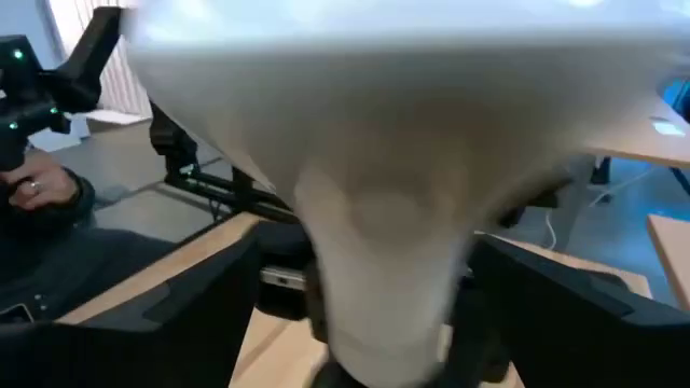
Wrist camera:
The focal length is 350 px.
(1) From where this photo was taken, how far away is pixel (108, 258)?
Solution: 64.8 centimeters
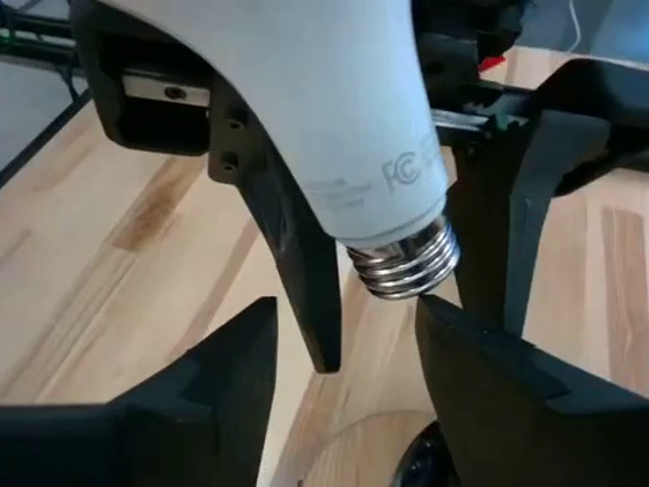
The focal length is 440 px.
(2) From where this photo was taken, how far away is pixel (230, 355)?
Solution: 7.3 centimeters
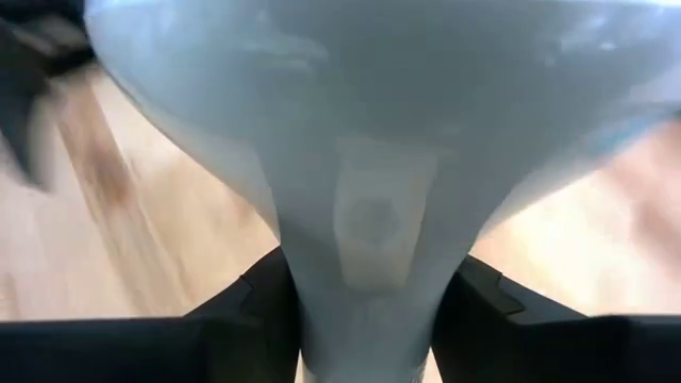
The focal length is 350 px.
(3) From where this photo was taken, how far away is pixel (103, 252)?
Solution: 32.1 centimeters
